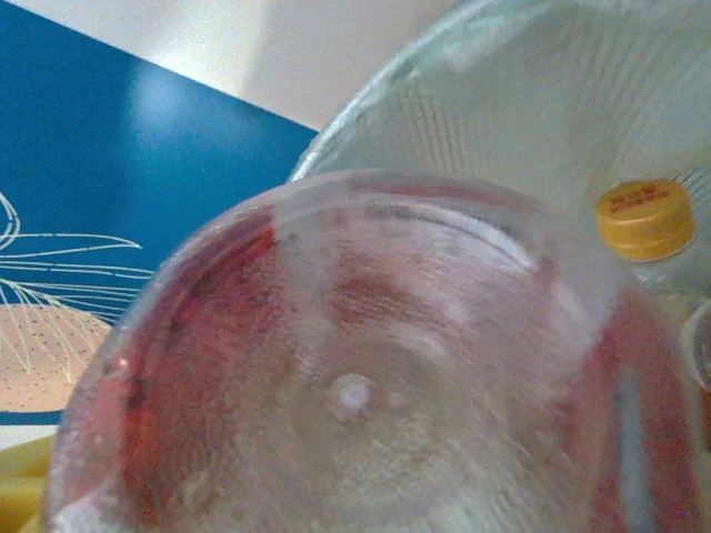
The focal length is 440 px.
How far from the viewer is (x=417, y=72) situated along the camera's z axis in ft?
0.412

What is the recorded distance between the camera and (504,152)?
152 mm

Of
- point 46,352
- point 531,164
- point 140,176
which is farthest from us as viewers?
point 46,352

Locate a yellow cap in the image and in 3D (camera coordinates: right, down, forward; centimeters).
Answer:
(643, 218), at (10.2, -1.7, 15.2)

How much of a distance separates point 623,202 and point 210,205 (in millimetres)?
250

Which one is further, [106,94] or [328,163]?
[106,94]

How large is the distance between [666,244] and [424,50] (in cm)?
11.0

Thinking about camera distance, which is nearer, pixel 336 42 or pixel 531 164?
pixel 531 164

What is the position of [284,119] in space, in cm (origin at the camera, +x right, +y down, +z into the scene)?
(-4.3, -9.3, 27.5)

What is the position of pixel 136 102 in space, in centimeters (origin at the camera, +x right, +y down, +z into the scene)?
(-12.2, -9.2, 24.4)

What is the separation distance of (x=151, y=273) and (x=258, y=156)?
0.437 feet

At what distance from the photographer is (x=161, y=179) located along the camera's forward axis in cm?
28.3

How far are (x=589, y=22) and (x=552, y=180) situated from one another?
77 mm

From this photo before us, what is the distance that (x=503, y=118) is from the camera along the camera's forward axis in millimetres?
135

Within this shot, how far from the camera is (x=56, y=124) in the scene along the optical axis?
241mm

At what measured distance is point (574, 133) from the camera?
135 millimetres

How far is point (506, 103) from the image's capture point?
5.04 inches

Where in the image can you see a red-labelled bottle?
[366, 378]

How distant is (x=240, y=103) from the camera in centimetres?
26.1
